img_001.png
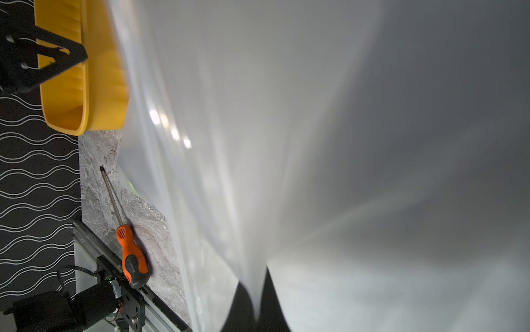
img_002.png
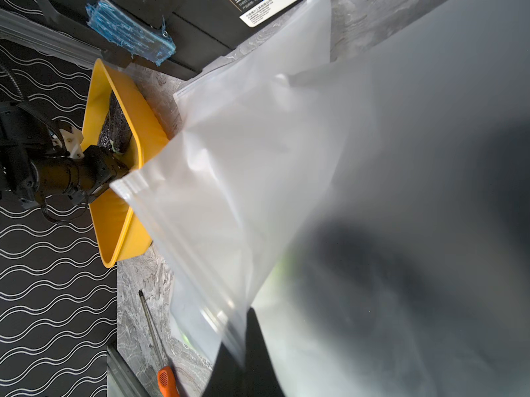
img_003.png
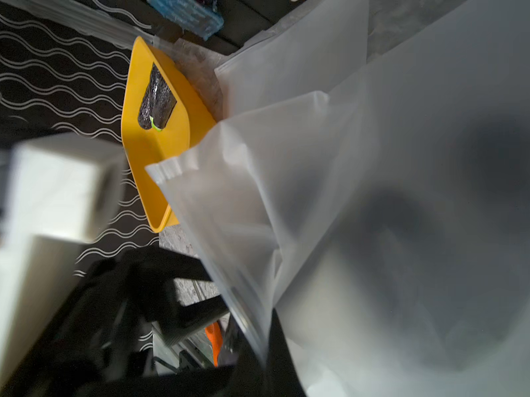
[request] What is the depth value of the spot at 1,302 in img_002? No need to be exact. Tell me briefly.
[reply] It's 16 inches away.
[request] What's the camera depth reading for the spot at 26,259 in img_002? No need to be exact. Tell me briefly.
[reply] Depth: 18 inches.
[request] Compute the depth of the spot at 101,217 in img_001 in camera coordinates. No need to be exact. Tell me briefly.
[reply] Its depth is about 17 inches.
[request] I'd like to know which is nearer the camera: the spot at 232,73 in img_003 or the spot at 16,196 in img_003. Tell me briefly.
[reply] Going with the spot at 16,196 in img_003.
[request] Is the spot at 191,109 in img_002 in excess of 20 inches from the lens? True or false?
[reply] false
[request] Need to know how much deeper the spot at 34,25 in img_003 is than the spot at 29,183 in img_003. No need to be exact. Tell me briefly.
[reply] Close to 17 inches.
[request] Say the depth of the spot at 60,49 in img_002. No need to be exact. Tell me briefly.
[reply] I'd say 20 inches.
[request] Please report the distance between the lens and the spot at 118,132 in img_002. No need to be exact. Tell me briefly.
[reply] The depth is 18 inches.
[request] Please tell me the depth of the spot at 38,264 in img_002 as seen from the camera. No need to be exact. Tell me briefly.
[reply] Depth: 18 inches.
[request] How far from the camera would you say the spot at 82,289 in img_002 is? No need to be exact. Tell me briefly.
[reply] Roughly 21 inches.
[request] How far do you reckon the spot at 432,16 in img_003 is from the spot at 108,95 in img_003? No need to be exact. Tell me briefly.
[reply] I'd say 27 inches.
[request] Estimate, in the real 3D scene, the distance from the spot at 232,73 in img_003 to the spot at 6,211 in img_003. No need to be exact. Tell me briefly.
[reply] The distance is about 14 inches.
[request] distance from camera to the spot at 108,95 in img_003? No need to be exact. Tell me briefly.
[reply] It's about 23 inches away.
